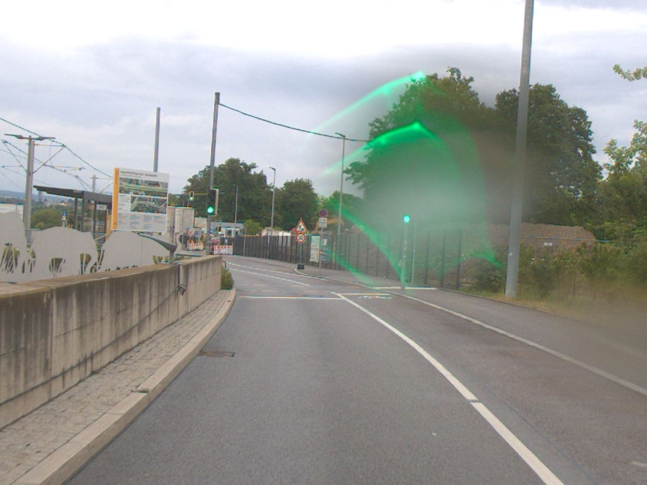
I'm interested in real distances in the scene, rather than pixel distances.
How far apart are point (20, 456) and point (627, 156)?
1257 inches

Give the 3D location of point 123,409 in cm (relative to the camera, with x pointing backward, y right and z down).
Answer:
(-807, -168, 134)

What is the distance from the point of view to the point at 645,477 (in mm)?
6475

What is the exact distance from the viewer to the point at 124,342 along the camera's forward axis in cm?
1137

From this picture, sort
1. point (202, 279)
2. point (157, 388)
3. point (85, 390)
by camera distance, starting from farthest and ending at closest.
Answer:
point (202, 279), point (157, 388), point (85, 390)

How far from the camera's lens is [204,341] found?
13986mm

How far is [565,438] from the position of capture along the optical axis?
7863 millimetres

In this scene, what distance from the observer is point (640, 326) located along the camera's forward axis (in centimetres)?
1894

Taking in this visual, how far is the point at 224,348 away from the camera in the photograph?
14.0 m

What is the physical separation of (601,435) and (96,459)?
406 centimetres

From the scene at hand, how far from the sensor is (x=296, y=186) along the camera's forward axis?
5765 centimetres

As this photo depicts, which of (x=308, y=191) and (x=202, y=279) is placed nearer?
(x=202, y=279)

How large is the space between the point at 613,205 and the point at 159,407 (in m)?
28.7

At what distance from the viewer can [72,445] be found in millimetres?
6623

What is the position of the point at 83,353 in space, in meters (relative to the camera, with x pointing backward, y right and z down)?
(-9.22, -2.30, 1.02)

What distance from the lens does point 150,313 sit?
44.0 ft

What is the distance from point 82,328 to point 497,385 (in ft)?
15.1

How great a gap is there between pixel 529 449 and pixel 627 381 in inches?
160

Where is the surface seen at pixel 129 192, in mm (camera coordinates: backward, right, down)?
(-48771, -9831, -2399)

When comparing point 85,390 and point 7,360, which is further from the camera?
point 85,390

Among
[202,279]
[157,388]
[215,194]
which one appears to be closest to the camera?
[157,388]

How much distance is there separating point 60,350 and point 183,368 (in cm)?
309

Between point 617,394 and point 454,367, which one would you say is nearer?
point 617,394
